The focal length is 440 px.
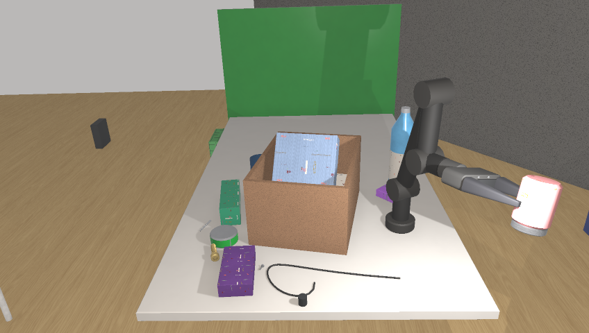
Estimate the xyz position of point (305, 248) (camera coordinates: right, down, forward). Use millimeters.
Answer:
(34, 244, 1319)

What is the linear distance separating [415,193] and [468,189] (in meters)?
0.365

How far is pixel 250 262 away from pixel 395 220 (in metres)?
0.481

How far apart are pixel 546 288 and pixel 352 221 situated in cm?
142.1

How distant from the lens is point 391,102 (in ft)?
7.895

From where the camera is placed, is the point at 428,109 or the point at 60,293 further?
the point at 60,293

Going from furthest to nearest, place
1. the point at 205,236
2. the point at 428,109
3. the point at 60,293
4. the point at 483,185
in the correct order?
the point at 60,293, the point at 205,236, the point at 428,109, the point at 483,185

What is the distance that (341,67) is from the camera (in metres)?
2.333

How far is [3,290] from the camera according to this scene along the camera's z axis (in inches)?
92.76

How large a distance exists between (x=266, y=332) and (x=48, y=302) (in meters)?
1.146

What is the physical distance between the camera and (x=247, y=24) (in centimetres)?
225.2

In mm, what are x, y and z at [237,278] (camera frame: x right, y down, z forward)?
(-147, 292, 1157)

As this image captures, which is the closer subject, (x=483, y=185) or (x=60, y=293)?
(x=483, y=185)

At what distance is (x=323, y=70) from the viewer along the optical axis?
234.2 centimetres

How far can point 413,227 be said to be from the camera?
4.580 ft

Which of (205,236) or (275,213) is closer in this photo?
(275,213)

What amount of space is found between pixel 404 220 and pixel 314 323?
0.921m

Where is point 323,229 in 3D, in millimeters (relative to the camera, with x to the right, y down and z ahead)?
(83, 183, 1278)

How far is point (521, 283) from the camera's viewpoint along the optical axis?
227.7cm

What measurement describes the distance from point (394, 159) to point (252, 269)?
26.83 inches

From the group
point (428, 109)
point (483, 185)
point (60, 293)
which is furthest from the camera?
point (60, 293)

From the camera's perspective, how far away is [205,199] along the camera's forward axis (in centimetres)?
162.7

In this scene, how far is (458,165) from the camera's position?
42.46 inches
